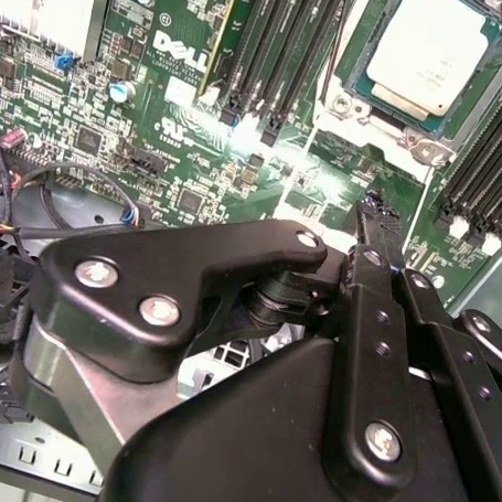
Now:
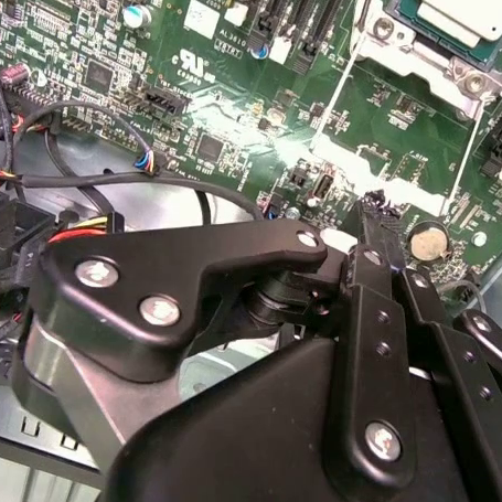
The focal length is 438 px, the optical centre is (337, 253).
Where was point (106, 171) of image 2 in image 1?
[97, 218]
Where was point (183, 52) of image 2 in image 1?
[164, 120]
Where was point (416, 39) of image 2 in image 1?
[372, 112]
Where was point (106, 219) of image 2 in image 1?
hidden
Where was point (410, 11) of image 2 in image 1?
[366, 90]
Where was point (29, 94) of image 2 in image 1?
[26, 154]
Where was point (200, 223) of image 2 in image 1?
hidden
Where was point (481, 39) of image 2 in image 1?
[430, 114]
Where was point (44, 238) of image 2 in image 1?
hidden
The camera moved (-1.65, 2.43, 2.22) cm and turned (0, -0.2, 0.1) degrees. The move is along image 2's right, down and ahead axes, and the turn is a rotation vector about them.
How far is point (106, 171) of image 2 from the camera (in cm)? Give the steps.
In image 1: (97, 218)
Lens distortion: small
With the camera's turn undone = (97, 218) rotated by (0, 0.2, -0.1) degrees = (99, 218)
Disparity in y = 218 - 171 = 47 px
Pixels from centre = 218 - 253 = -35 px
Depth = (focal length * move down - pixels from centre * move ahead) / disparity = (438 * 2.43 - (-35) * 2.22) / 47 = (1064.34 - (-77.7)) / 47 = 1142.04 / 47 = 24.3 cm
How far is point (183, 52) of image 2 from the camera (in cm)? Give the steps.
In image 1: (164, 120)
Lens distortion: small
With the camera's turn undone = (164, 120) rotated by (0, 0.2, -0.1) degrees = (166, 120)
Disparity in y = 120 - 52 = 68 px
Pixels from centre = 120 - 253 = -133 px
Depth = (focal length * move down - pixels from centre * move ahead) / disparity = (438 * 2.43 - (-133) * 2.22) / 68 = (1064.34 - (-295.26)) / 68 = 1359.6 / 68 = 20.0 cm
